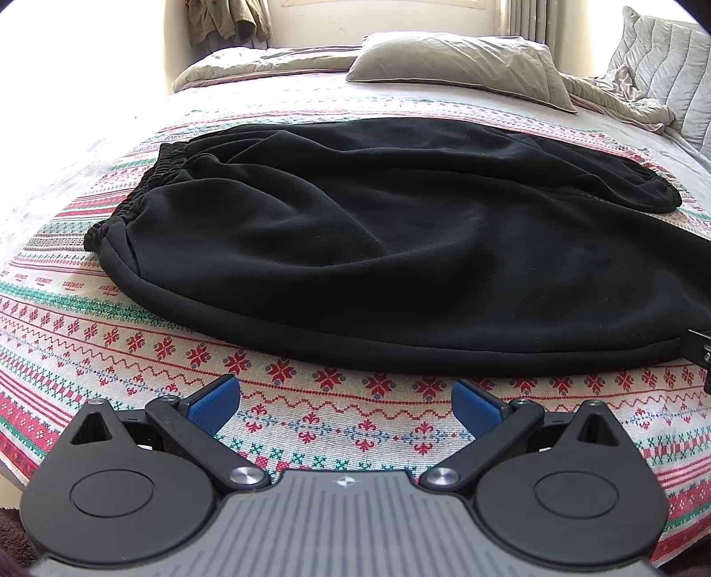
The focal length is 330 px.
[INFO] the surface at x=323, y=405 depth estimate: 6.6 inches.
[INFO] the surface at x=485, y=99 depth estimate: 24.5 inches.
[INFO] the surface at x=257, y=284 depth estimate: 7.9 inches.
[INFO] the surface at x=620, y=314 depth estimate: 7.6 inches.
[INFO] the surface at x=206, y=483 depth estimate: 2.2 inches.
